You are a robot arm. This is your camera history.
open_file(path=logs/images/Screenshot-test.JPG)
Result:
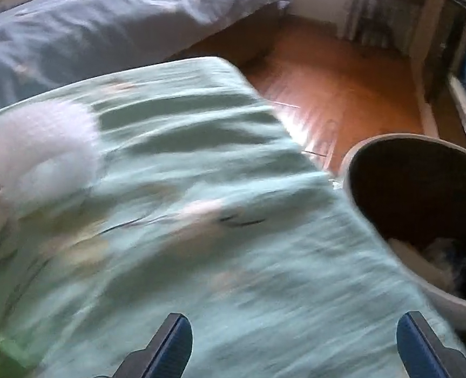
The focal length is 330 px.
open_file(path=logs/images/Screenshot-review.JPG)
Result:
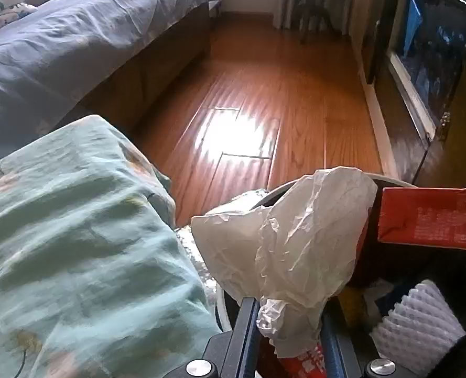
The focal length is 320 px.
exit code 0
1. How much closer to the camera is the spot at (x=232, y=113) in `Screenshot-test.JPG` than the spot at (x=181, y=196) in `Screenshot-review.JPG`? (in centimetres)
65.2
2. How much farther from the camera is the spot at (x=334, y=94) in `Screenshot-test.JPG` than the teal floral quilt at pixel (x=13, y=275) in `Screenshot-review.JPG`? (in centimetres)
123.9
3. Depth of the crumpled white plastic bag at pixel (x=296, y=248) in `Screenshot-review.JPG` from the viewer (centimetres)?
10.2
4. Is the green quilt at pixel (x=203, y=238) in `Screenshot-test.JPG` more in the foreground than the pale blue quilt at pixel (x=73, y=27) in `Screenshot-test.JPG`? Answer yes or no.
yes
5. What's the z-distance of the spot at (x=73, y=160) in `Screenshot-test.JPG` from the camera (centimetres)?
19.6
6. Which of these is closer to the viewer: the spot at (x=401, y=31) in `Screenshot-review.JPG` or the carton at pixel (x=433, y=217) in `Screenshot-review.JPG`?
carton at pixel (x=433, y=217) in `Screenshot-review.JPG`
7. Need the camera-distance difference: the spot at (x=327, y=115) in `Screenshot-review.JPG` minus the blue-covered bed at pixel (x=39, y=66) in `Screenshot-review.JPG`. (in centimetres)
64.1
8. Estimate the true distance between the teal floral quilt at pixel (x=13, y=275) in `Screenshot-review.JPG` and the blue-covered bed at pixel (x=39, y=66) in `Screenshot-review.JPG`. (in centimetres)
56.8
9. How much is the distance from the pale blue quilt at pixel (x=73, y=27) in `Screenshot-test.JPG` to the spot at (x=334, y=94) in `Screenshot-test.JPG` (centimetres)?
116.6
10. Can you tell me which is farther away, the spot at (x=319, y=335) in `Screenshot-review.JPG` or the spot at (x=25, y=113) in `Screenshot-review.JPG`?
spot at (x=25, y=113) in `Screenshot-review.JPG`
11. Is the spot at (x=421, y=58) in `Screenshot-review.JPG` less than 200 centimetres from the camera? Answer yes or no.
yes
